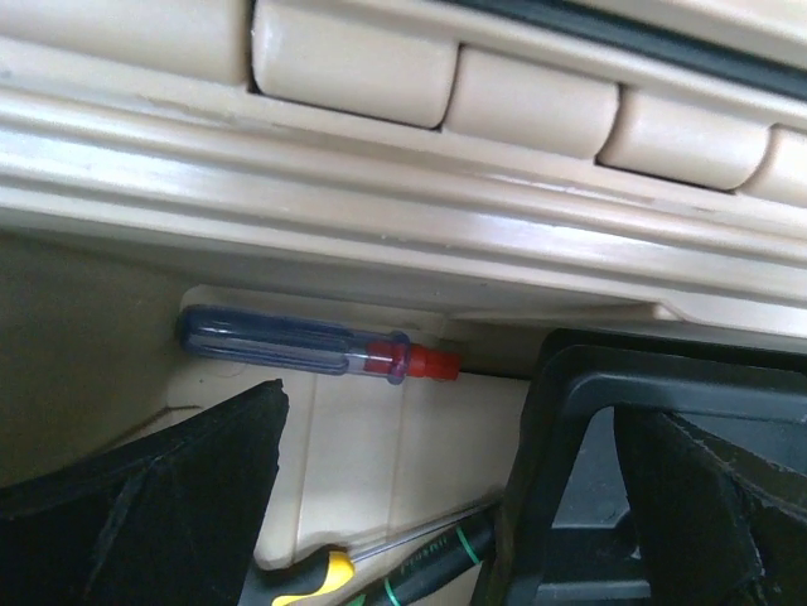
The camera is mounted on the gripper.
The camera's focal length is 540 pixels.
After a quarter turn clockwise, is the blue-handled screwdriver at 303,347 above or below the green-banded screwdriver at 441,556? above
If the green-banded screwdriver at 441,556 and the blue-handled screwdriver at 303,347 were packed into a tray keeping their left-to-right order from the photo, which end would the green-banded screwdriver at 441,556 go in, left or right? right
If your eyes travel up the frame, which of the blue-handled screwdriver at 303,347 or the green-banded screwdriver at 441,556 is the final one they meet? the blue-handled screwdriver
